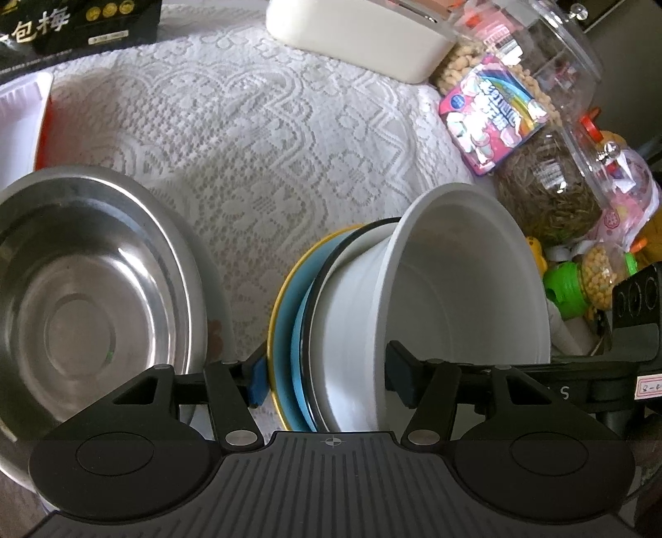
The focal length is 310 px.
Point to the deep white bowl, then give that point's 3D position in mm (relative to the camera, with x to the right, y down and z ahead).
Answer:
[464,290], at (80, 11, 176)

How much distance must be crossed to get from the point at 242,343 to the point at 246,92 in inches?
9.14

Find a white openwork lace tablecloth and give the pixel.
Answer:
[257,137]

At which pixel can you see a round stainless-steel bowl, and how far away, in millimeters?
(83, 298), 148 millimeters

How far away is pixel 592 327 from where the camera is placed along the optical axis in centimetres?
39.4

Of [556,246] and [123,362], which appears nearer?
[123,362]

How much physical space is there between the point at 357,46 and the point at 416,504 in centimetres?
42.2

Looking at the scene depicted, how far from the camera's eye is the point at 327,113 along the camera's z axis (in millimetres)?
291

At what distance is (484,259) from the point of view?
0.525 ft

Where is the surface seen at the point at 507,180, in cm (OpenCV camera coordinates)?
(22.8, -12.0, 34.4)

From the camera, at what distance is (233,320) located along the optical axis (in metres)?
0.194

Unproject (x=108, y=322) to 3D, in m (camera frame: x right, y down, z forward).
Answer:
(-0.139, 0.031, 0.153)

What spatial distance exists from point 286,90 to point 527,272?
280 mm

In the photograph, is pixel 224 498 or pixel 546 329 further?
pixel 546 329

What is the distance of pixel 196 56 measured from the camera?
0.251 m

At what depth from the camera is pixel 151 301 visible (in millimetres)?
169

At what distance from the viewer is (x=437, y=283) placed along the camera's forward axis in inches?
7.08

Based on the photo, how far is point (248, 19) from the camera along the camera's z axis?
30.5cm

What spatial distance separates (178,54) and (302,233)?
25.3cm
